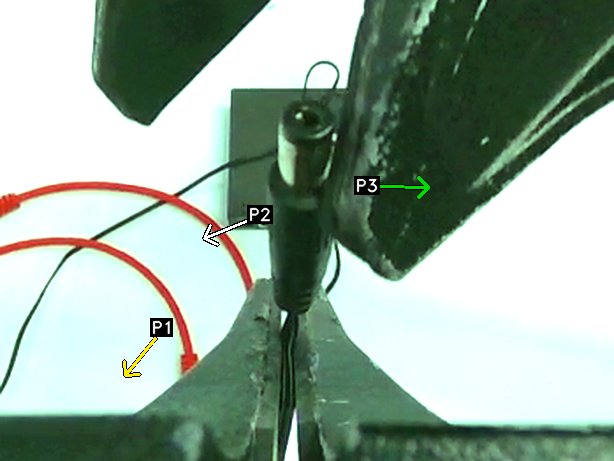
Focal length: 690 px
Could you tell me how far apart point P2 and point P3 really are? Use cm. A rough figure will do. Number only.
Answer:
41
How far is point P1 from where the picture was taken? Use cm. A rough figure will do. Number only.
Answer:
44
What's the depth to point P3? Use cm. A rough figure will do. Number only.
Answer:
7
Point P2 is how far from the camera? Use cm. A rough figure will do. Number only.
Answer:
47
